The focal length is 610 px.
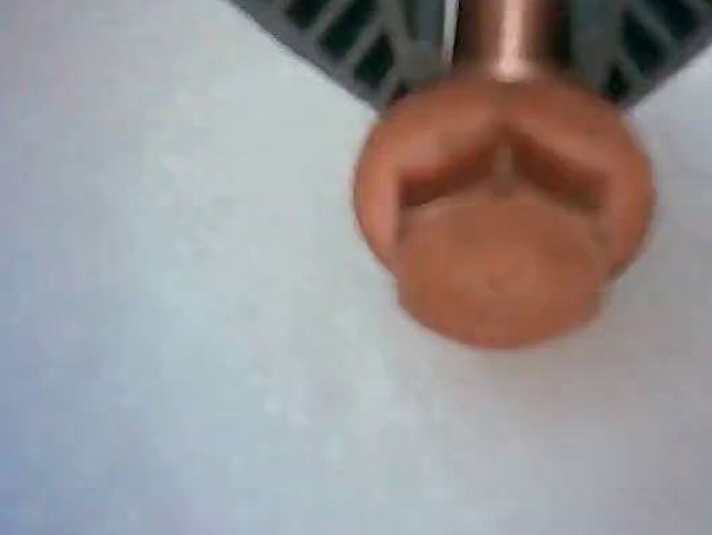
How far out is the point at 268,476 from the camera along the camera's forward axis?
7.89 inches

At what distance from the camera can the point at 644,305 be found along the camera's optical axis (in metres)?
0.138

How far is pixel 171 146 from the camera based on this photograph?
10.1 centimetres

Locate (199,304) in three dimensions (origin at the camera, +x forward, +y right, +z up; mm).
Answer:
(133, -34, -8)

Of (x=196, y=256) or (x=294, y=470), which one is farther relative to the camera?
(x=294, y=470)

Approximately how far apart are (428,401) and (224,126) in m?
0.100

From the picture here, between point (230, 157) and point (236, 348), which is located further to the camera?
point (236, 348)

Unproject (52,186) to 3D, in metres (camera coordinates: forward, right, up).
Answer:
(0.107, -0.053, 0.014)

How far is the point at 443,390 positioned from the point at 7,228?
10.9 centimetres

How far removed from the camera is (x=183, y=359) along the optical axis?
14.9cm

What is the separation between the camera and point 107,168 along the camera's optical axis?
0.343 feet

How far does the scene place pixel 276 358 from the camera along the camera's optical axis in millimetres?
150

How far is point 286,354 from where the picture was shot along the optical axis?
0.149 meters

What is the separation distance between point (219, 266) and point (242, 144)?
0.031m

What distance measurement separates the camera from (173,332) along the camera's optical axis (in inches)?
5.54

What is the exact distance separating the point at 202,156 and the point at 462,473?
14.3cm

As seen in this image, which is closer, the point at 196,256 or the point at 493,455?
the point at 196,256

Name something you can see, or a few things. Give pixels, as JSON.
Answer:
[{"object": "copper-coloured bolt", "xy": [502, 229]}]
